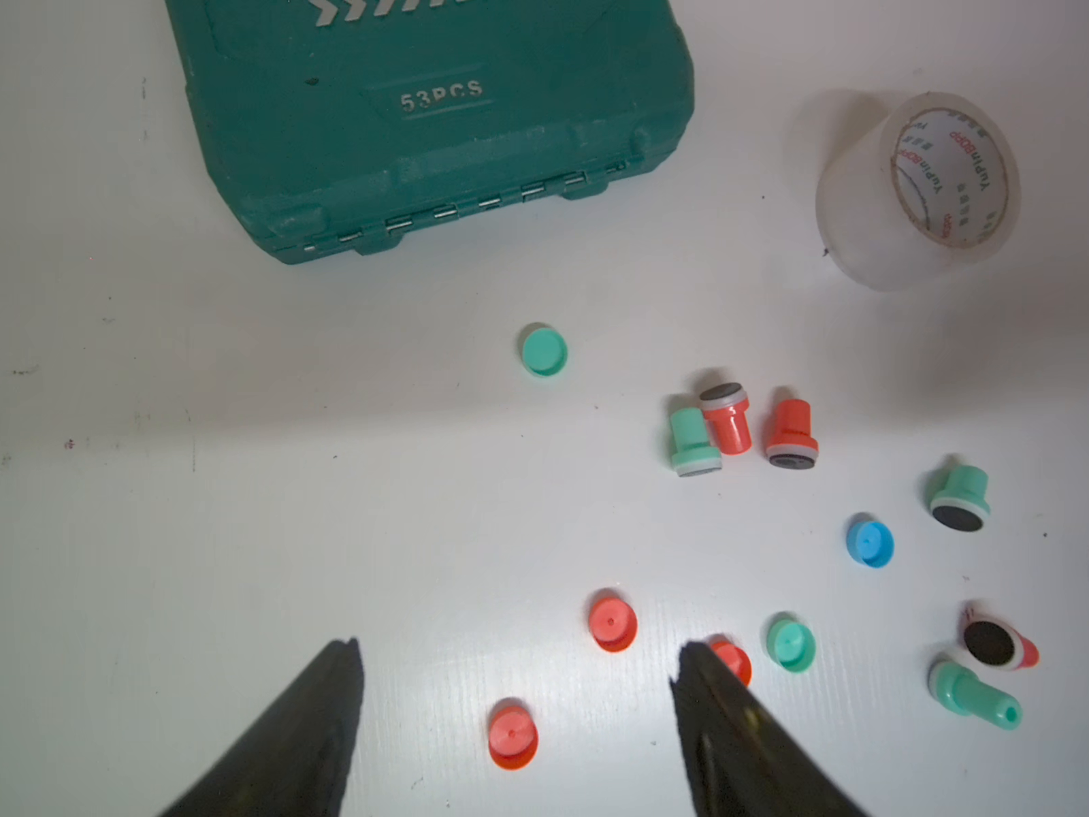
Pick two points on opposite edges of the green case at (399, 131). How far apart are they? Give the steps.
Physical size ≈ 23.3 cm
Edge pixels: (197, 131), (683, 131)
Apparent size = 683 - 197 = 486 px
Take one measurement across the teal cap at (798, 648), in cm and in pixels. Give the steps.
Physical size ≈ 3.3 cm
Edge pixels: (767, 633), (815, 657)
Apparent size = sqrt((815 - 767)^2 + (657 - 633)^2) = 54 px
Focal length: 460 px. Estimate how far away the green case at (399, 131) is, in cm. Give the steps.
Depth = focal length * physical size / apparent size = 460 * 23.3 / 486 = 22.1 cm
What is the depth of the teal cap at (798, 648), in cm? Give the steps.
Depth = focal length * physical size / apparent size = 460 * 3.3 / 54 = 28.1 cm
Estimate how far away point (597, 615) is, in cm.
25.4
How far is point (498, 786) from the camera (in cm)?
24.1
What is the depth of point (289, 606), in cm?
23.6
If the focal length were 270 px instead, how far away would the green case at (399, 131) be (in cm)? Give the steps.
Depth = focal length * physical size / apparent size = 270 * 23.3 / 486 = 12.9 cm
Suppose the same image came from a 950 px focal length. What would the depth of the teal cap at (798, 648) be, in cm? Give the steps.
Depth = focal length * physical size / apparent size = 950 * 3.3 / 54 = 58.1 cm
